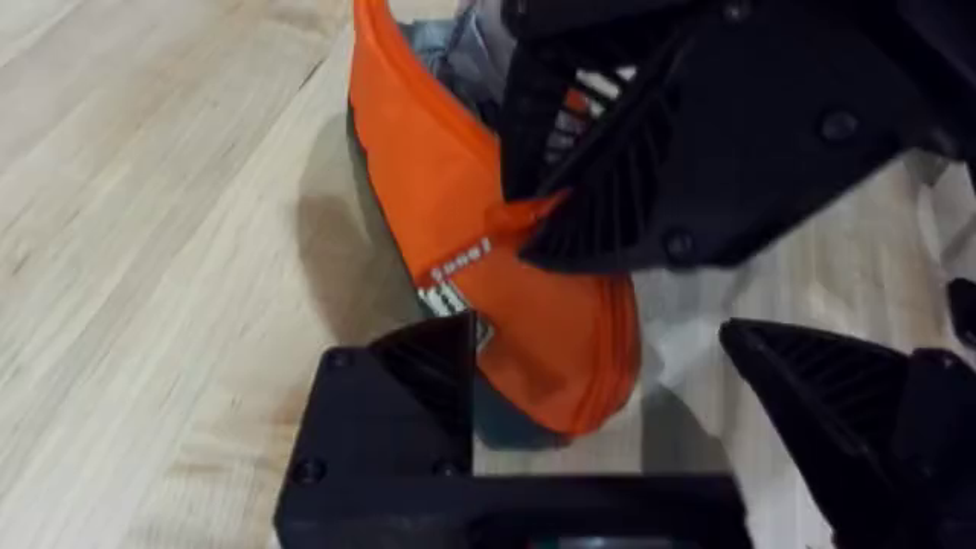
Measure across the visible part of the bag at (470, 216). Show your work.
Physical size ≈ 18.8 cm
Opposite edges: (353, 54), (614, 413)
Apparent size = √((614 - 353)² + (413 - 54)²) = 444 px
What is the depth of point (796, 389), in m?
0.165
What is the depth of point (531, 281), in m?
0.196
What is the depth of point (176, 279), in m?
0.251
